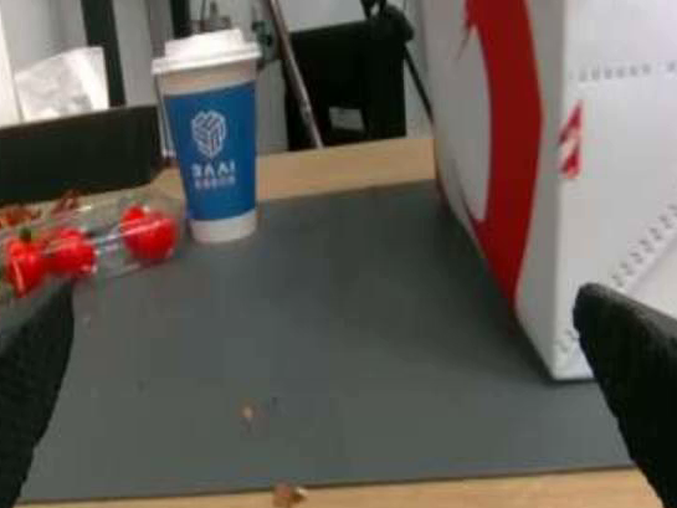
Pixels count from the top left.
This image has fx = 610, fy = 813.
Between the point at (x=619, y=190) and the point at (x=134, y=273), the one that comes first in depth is the point at (x=619, y=190).
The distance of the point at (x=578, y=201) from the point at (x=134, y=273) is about 13 inches.
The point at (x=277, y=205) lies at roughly 23 inches from the camera.
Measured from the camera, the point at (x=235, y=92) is 19 inches away.
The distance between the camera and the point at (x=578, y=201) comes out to 10 inches.
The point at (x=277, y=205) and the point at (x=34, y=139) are 14 inches apart.
